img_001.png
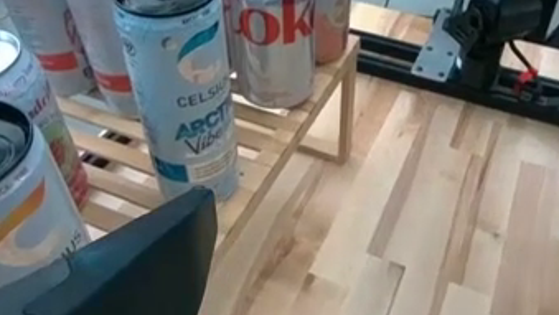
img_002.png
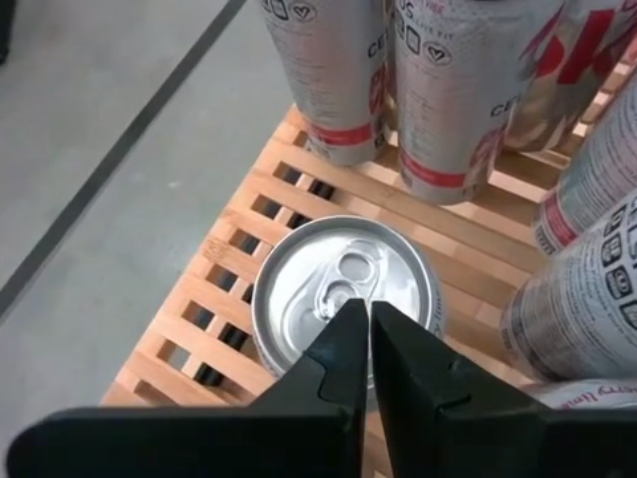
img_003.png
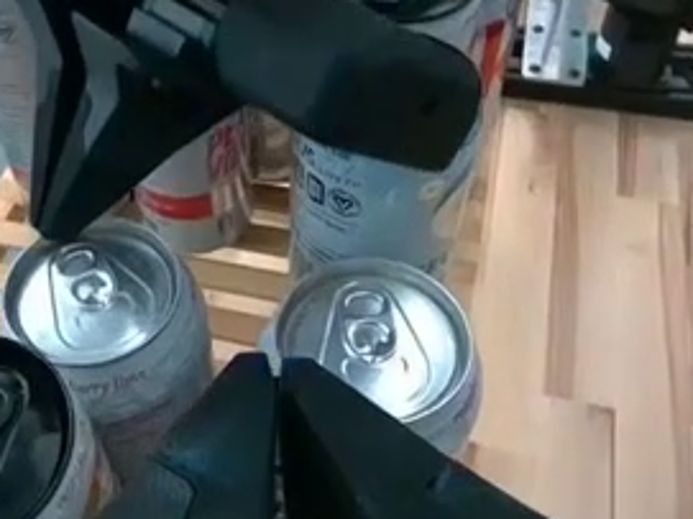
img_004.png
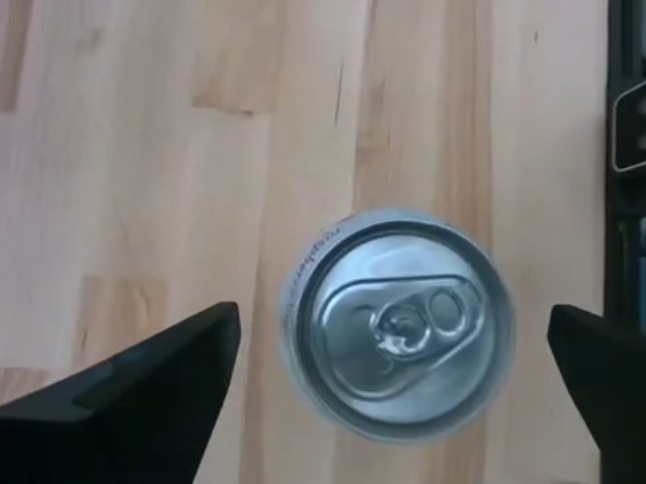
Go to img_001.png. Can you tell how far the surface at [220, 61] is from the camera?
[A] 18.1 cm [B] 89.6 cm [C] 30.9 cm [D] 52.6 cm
C

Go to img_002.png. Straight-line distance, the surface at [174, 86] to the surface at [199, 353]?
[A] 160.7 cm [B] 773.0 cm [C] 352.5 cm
A

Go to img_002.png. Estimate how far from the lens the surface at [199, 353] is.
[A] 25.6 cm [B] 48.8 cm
A

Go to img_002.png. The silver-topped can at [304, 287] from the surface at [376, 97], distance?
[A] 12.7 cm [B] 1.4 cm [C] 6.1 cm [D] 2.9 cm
A

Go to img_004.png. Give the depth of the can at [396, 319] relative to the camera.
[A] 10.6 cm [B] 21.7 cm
A

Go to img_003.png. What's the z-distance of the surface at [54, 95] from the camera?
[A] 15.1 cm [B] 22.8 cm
B

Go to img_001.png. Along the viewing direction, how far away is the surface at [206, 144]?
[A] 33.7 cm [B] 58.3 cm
A

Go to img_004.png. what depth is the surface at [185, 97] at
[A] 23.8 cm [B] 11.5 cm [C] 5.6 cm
A

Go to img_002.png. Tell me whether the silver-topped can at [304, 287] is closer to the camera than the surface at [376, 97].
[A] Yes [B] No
A

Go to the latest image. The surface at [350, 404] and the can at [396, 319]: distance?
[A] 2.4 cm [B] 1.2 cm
A

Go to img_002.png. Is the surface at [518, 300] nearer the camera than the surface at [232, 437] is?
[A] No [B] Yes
A

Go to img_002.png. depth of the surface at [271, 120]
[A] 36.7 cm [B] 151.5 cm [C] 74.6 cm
B

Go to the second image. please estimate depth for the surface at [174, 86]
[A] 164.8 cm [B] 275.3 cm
A

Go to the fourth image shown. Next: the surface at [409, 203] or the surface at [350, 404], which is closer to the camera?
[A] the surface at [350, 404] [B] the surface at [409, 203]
A

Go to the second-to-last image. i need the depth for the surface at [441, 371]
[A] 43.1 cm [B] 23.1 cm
B

